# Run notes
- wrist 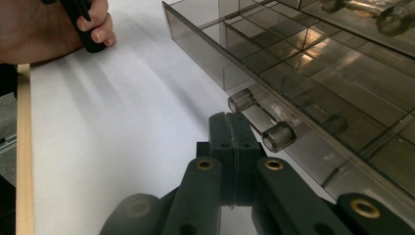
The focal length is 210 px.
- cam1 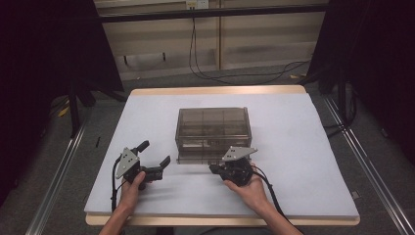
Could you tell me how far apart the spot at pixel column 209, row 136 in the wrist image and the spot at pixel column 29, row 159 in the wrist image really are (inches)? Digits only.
7.4
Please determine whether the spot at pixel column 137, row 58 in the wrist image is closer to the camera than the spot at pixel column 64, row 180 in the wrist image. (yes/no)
No
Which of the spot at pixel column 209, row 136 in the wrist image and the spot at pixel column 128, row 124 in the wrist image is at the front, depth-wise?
spot at pixel column 209, row 136 in the wrist image
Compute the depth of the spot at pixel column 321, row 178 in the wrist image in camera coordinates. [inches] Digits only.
3.4
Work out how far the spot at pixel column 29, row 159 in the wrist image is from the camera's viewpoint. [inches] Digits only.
7.3
